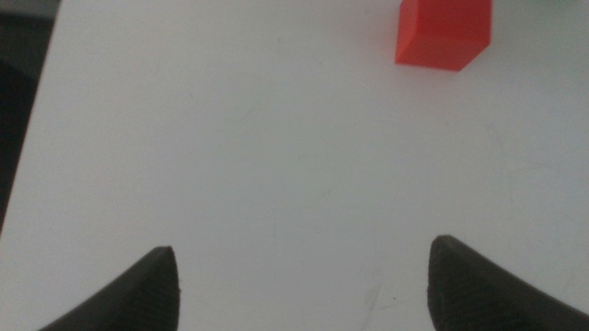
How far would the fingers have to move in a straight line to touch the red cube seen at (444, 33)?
20.6 cm
